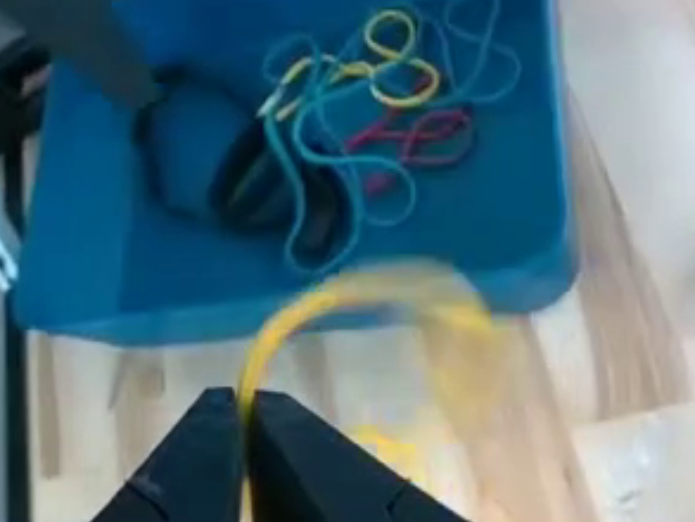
<question>Please compute the straight-line distance between the surface at (670, 335) and the surface at (546, 226). (in centimetres) Round it.</question>
<answer>6 centimetres</answer>
<question>What's farther from the viewpoint: the surface at (69, 43) or the surface at (546, 226)?</question>
<answer>the surface at (546, 226)</answer>
<question>Is the surface at (601, 499) less than 20 centimetres from the camera?</question>
<answer>no</answer>
<question>Camera-to-surface at (212, 250) range? (in centimetres) Round it.</question>
<answer>40 centimetres</answer>
<question>What depth would a depth sensor at the camera report for the surface at (670, 335)? (in centimetres) Round it.</question>
<answer>30 centimetres</answer>
